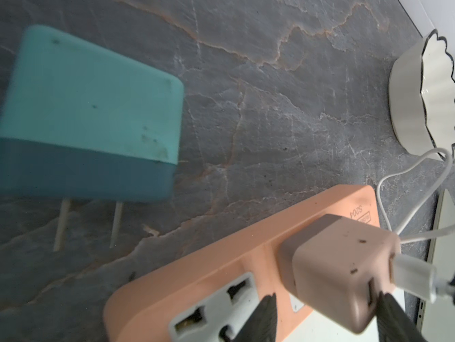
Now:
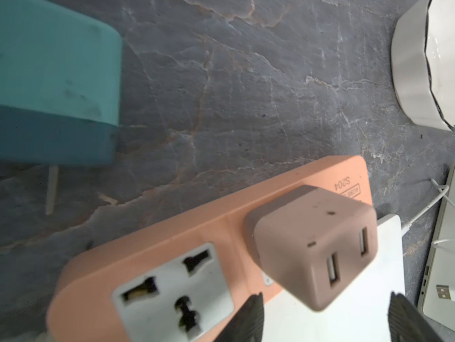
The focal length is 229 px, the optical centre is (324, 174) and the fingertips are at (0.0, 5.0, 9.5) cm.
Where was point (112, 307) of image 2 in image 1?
[168, 337]
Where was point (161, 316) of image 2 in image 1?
out of view
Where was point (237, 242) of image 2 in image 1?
[271, 270]
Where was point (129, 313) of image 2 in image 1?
out of view
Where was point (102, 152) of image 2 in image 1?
[165, 188]
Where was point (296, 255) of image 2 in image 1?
[340, 282]
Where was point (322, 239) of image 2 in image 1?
[362, 266]
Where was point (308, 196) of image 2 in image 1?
[336, 225]
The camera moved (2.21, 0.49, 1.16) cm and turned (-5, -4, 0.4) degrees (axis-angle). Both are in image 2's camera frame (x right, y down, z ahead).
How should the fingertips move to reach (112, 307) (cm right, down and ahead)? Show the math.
Same point in image 1: (168, 337)
Lens distortion: small
With the camera's turn undone = (168, 337) rotated by (5, 4, -0.4) degrees = (199, 304)
Shift in x = 199 - 112 = 87 px
Pixels from centre = 199 - 324 = -125 px
Depth = (focal length * move right - pixels from centre * move ahead) / shift = (229 * 2.21 - (-125) * 1.16) / 87 = (506.09 - (-145)) / 87 = 651.09 / 87 = 7.5 cm
Right of the camera ~ -7.0 cm
Down from the camera ~ 4.1 cm
Offset = (right, down, depth) - fingertips = (-7.0, 4.1, 7.5) - (0.0, 5.0, 9.5) = (-7.0, -0.9, -2.0) cm
Would the fingertips close on that exact spot? no
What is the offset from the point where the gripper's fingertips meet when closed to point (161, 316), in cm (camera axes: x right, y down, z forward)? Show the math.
Same point in image 1: out of view, so can't triangulate
Depth ~ 8.6 cm
Right of the camera ~ -6.1 cm
Down from the camera ~ 5.0 cm
Offset = (right, down, depth) - fingertips = (-6.1, 5.0, 8.6) - (0.0, 5.0, 9.5) = (-6.1, 0.0, -0.9) cm
Would the fingertips close on that exact spot? no
